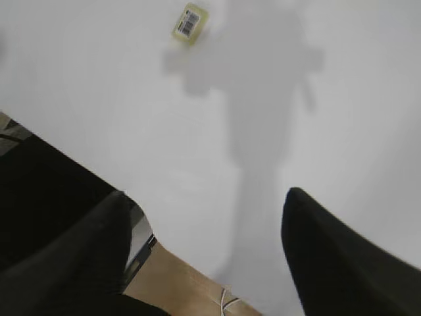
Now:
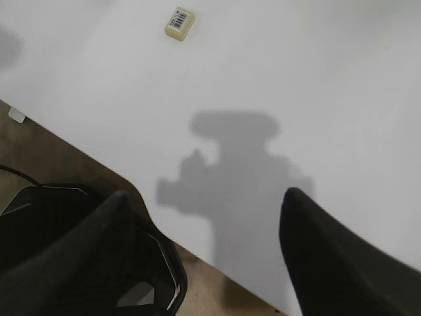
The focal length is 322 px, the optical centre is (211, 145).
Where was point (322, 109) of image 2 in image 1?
[333, 141]
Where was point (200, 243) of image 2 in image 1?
[198, 260]
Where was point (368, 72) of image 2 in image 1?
[392, 102]
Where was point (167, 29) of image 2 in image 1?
[174, 34]
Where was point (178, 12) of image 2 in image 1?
[188, 12]
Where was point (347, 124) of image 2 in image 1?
[355, 160]
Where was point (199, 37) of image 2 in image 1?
[211, 43]
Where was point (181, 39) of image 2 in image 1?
[190, 46]
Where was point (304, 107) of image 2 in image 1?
[314, 138]
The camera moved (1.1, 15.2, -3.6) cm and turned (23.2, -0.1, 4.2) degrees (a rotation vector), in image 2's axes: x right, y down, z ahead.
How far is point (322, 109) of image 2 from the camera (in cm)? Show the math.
In image 1: (333, 141)
Lens distortion: small
Without the rotation = (333, 141) rotated by (-23.2, 0.1, -4.2) degrees = (347, 268)
Parallax in y = 268 - 109 = 159 px
Pixels from centre = 268 - 145 = 123 px
Depth = (focal length × move down - pixels from centre × move ahead) / parallax = (322 × 15.2 - 123 × (-3.6)) / 159 = (4894.4 - (-442.8)) / 159 = 5337.2 / 159 = 33.6 cm
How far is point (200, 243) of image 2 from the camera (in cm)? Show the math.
In image 1: (198, 260)
Lens distortion: small
Without the rotation = (198, 260) rotated by (-23.2, 0.1, -4.2) degrees = (212, 445)
Parallax in y = 445 - 243 = 202 px
Pixels from centre = 445 - 145 = 300 px
Depth = (focal length × move down - pixels from centre × move ahead) / parallax = (322 × 15.2 - 300 × (-3.6)) / 202 = (4894.4 - (-1080)) / 202 = 5974.4 / 202 = 29.6 cm
